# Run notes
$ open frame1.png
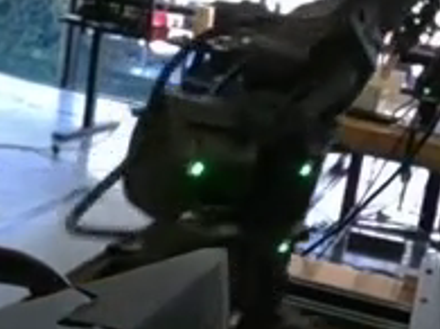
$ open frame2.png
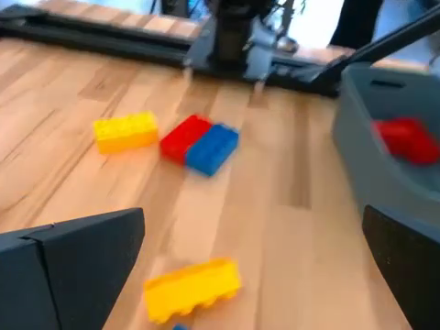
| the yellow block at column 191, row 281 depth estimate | 208 millimeters |
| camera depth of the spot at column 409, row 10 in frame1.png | 502 millimeters |
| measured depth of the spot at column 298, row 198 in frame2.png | 300 millimeters |
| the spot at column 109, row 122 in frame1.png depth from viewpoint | 4678 millimeters |
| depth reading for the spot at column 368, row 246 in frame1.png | 2859 millimeters |
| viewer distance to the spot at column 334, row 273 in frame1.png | 819 millimeters |
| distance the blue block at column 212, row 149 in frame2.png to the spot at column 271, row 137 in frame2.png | 88 millimeters |
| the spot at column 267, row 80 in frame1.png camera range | 471 millimeters |
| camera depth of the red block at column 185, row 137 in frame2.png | 319 millimeters |
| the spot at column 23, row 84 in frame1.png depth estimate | 4842 millimeters |
